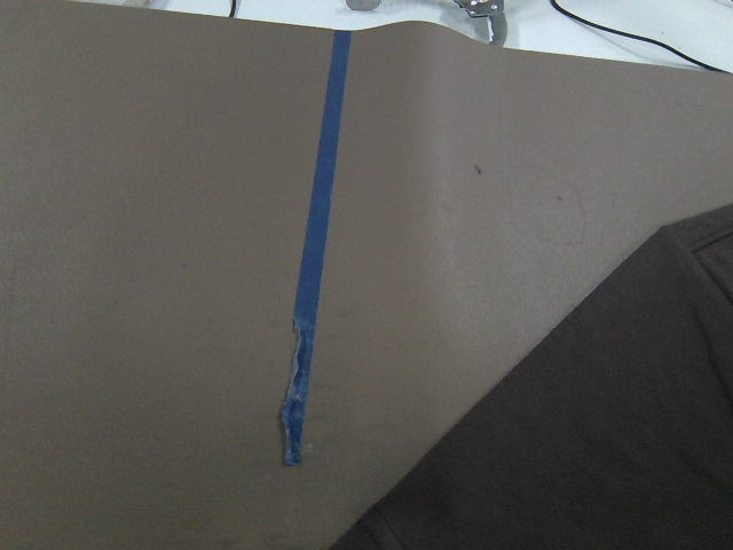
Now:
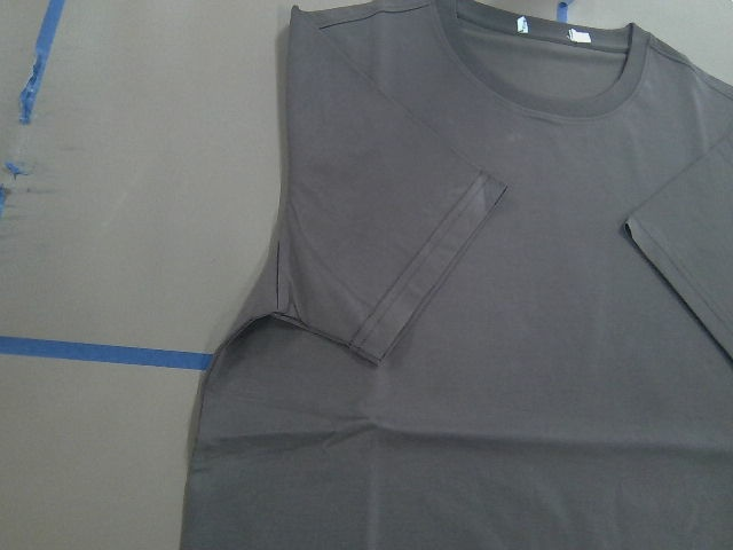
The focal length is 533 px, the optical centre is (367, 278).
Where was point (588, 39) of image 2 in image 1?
out of view
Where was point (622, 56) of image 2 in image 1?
out of view
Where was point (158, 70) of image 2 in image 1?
[481, 338]
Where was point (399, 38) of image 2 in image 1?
out of view
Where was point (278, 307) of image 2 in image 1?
out of view
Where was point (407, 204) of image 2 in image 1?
out of view
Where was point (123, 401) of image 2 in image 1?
out of view
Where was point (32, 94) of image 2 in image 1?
[297, 402]
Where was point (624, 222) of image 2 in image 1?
out of view
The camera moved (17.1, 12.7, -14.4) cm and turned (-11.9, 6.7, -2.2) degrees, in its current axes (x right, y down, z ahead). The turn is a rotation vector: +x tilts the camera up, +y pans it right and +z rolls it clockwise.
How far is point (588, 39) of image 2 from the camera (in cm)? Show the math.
Same point in image 1: out of view, so can't triangulate
Estimated depth ≈ 47.2 cm
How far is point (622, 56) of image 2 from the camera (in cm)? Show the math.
Same point in image 1: out of view, so can't triangulate
Estimated depth ≈ 47.6 cm
